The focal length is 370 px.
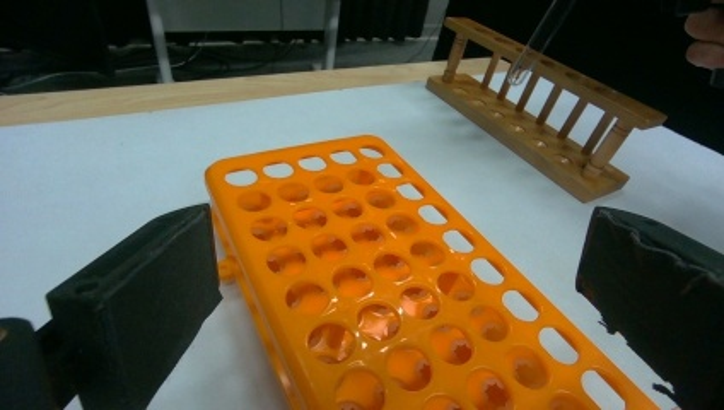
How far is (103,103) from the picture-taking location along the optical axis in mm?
367

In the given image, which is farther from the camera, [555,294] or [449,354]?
[555,294]

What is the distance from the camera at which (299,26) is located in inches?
67.96

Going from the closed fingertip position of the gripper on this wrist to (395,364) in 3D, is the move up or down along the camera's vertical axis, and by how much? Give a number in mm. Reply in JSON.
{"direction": "down", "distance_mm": 55}

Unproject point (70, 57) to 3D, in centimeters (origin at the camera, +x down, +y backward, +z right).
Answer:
(-56.2, -139.3, -110.3)

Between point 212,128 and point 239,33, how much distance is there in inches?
77.45

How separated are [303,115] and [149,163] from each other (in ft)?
0.491

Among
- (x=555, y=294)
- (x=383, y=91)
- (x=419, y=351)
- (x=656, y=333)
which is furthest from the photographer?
(x=383, y=91)

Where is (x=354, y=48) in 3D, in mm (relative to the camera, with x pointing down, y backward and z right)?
(-1001, -2359, -51)

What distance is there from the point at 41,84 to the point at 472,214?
1835mm

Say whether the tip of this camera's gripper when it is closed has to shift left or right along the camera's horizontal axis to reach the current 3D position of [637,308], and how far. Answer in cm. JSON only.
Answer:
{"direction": "right", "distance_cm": 4.5}

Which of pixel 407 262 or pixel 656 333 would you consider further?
pixel 407 262

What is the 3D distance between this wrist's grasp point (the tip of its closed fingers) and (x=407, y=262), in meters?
0.074

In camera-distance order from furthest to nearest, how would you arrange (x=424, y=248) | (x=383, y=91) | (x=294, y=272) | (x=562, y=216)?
(x=383, y=91), (x=562, y=216), (x=424, y=248), (x=294, y=272)

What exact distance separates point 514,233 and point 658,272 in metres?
0.230

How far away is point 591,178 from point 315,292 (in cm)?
29.6

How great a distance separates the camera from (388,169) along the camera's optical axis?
0.258 meters

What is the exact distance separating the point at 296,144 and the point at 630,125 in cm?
27.6

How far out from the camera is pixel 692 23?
262 millimetres

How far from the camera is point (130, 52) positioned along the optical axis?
1.802 meters

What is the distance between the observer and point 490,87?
513mm

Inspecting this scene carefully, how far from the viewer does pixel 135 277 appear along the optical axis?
0.200 ft

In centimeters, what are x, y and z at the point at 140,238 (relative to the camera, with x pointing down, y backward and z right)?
(0.6, -7.1, -4.2)

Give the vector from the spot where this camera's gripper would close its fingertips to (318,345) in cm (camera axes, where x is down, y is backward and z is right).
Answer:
(4.8, -3.4, -2.7)

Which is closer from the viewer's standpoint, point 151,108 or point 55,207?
point 55,207

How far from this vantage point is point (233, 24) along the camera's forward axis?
1569 millimetres

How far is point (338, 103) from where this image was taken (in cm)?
40.4
